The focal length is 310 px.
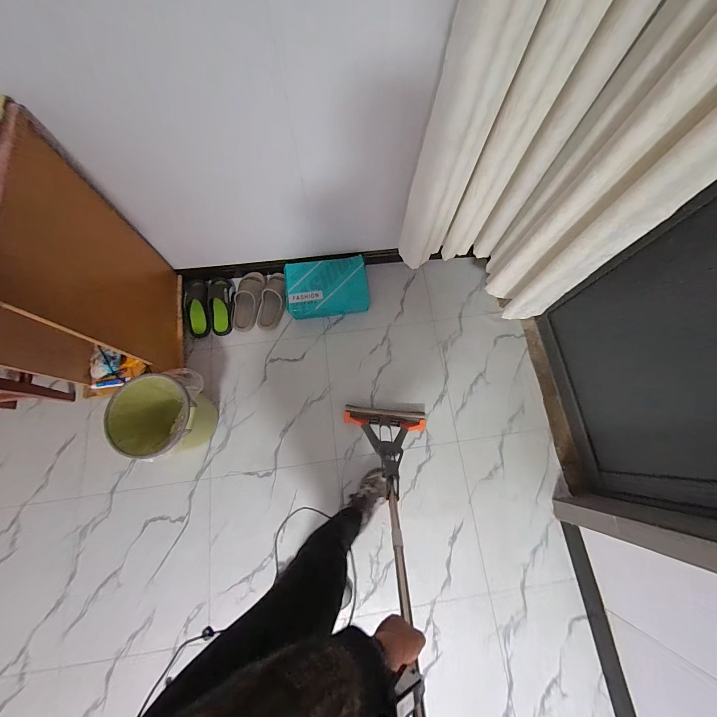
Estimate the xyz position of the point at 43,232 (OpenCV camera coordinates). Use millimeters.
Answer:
(-745, -299, 723)

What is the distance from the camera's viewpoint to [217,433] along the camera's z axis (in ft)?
3.92

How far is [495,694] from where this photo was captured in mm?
998

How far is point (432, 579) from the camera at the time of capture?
42.77 inches

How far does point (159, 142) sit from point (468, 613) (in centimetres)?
191.9

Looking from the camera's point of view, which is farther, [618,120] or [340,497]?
[340,497]

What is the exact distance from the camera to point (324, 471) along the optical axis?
3.866ft

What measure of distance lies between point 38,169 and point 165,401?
27.57 inches

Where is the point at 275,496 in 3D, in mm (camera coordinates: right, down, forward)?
(-312, 522, 1151)

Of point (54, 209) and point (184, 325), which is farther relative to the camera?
point (184, 325)

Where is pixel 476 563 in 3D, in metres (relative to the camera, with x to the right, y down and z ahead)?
(0.428, 0.745, 1.107)

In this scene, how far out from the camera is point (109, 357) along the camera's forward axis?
111.6 cm

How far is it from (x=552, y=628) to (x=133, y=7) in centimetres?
223.9

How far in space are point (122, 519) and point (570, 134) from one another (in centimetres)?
175.7

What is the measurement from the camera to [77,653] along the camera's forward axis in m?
0.97

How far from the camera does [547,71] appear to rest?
56.2 cm

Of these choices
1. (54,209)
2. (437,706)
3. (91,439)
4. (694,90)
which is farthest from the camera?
(91,439)

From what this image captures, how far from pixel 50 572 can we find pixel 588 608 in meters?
1.84

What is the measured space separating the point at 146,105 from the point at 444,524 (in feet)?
5.61

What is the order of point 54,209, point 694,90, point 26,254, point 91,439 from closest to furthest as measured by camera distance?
point 694,90
point 26,254
point 54,209
point 91,439

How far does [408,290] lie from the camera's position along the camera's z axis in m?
1.39

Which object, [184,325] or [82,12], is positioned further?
[184,325]

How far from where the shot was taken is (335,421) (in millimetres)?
1230
